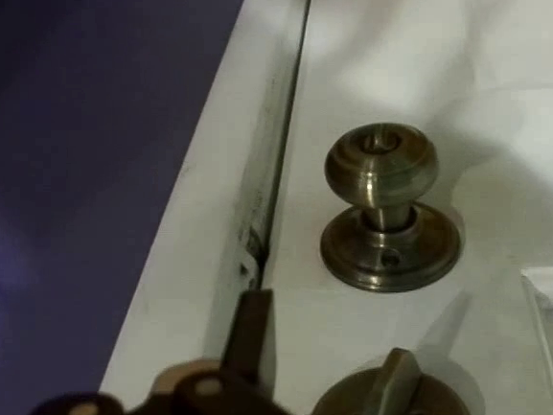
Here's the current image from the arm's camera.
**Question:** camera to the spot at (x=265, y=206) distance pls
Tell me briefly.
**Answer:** The spot at (x=265, y=206) appears at a camera distance of 38.8 centimeters.

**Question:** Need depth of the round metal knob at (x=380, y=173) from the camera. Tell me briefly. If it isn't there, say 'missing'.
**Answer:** The round metal knob at (x=380, y=173) has a depth from the camera of 30.3 centimeters.

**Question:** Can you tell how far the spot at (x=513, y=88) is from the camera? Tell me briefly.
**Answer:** From where the picture was taken, the spot at (x=513, y=88) is about 47.6 centimeters away.

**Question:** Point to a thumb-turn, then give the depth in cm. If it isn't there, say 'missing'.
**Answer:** (x=392, y=398), 24.1 centimeters

